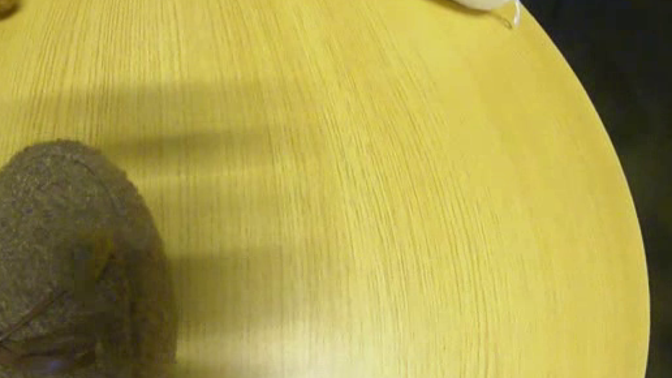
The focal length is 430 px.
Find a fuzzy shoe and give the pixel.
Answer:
(59, 299)

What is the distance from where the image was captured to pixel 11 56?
0.704 feet

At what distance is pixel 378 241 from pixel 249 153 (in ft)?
0.28

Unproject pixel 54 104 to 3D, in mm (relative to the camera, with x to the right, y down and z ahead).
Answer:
(-158, -62, 206)

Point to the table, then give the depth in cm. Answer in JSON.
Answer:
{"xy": [370, 168], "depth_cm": 23.7}

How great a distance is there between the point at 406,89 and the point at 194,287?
0.19 m

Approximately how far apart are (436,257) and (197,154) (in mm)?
141

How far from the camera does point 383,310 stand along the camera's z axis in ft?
0.66

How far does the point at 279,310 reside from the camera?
18.8 cm

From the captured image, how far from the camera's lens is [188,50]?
248 millimetres

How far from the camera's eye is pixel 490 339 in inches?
8.37

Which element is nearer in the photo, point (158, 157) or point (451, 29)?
point (158, 157)

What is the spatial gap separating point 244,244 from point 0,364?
12.7cm

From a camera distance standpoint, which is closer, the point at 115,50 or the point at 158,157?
the point at 158,157

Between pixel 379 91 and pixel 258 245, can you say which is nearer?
pixel 258 245

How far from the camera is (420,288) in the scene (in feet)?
0.70

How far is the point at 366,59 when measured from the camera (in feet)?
0.92

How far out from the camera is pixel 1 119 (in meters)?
0.19

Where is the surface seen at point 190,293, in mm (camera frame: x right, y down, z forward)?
(-64, 55, 180)
